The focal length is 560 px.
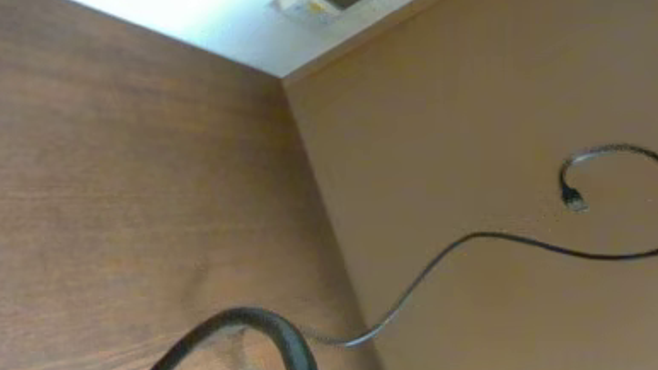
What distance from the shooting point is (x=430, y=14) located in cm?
95.7

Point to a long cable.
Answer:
(556, 248)

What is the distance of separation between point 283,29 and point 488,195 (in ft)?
1.373

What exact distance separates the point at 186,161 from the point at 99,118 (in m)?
0.132

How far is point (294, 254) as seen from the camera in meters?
0.848

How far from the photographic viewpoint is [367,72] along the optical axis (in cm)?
100.3

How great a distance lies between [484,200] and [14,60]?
675 millimetres

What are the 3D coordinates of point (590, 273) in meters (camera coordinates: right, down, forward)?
(0.386, 0.131, 0.814)

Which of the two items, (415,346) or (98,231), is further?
(415,346)

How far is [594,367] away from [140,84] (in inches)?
29.37

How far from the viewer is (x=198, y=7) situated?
2.464 ft

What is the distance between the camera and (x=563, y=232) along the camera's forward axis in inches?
32.87

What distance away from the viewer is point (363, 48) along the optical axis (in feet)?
3.306

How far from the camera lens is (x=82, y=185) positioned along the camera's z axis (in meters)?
0.548

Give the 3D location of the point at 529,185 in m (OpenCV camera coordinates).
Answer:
(0.309, 0.001, 0.862)

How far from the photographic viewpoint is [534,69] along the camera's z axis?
2.859 feet

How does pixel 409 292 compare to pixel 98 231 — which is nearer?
pixel 98 231
